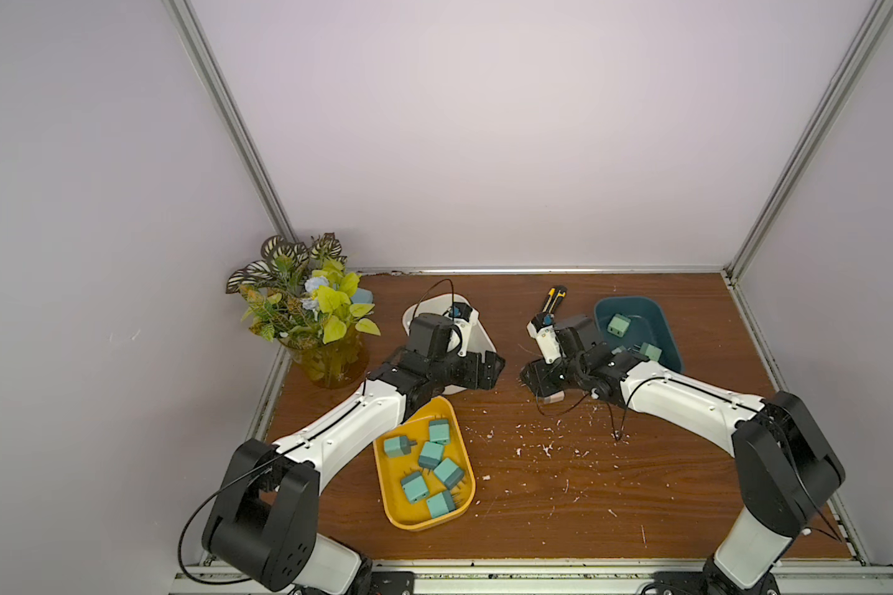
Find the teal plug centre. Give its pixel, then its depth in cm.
(431, 454), 88.7 cm
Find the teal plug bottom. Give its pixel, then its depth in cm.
(449, 473), 85.4 cm
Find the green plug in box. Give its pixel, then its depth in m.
(619, 324), 1.087 m
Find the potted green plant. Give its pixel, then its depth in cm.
(306, 298), 84.9 cm
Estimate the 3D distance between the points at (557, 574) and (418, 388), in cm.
43.1
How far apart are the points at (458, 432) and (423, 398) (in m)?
0.239
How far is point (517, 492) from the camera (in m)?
0.864
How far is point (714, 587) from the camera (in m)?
0.650
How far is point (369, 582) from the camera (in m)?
0.688
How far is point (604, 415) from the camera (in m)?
0.960
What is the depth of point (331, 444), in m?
0.495
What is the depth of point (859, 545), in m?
0.839
